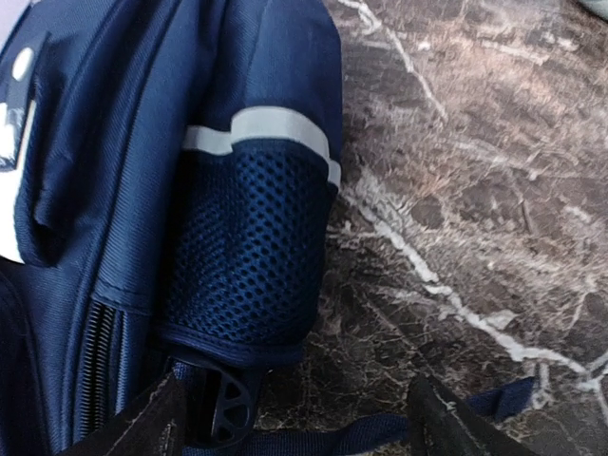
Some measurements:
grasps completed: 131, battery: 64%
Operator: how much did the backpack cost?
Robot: i can't tell its price from a photo.
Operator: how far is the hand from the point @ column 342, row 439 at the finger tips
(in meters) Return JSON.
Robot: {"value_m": 0.04}
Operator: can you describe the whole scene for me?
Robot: a navy blue backpack takes up the left side, with a mesh side pocket trimmed in a pale band, a dark zipper and a plastic buckle near the bottom. it's resting on a brown and grey marble-look surface with white veins running through it. two dark gripper fingers poke in at the bottom edge, with a strap lying between them.
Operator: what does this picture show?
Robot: it's a close-up of the side of a navy backpack with a mesh pocket, lying on a marble-patterned surface in front of a dark gripper.
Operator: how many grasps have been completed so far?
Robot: 131 grasps have been completed.
